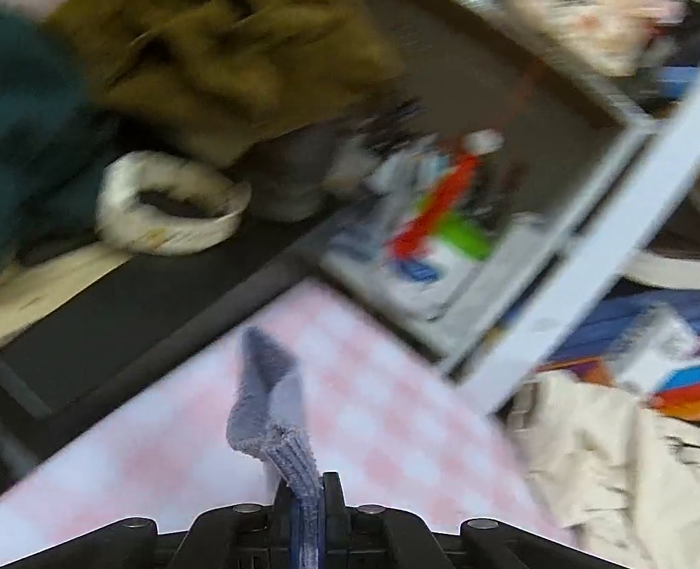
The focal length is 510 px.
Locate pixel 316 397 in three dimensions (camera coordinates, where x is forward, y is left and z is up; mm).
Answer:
(324, 21, -72)

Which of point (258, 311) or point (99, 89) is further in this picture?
point (258, 311)

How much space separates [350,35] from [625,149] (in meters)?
0.268

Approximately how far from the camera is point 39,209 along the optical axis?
0.237 metres

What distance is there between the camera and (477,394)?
45.1cm

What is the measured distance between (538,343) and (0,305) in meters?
0.401

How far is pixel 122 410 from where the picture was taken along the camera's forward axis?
0.729ft

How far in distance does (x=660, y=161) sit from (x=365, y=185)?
12.57 inches

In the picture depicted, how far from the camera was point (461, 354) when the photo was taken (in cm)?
49.7

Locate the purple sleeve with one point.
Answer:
[276,417]

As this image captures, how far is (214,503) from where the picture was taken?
0.693 ft

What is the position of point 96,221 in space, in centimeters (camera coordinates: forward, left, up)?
(26.8, 14.2, 4.0)

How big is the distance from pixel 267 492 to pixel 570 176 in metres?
0.502

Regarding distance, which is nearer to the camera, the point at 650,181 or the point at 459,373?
the point at 650,181

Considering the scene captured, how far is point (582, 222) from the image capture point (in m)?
0.453

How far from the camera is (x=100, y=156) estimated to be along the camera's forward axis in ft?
0.890

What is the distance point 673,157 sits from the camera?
35.4 centimetres
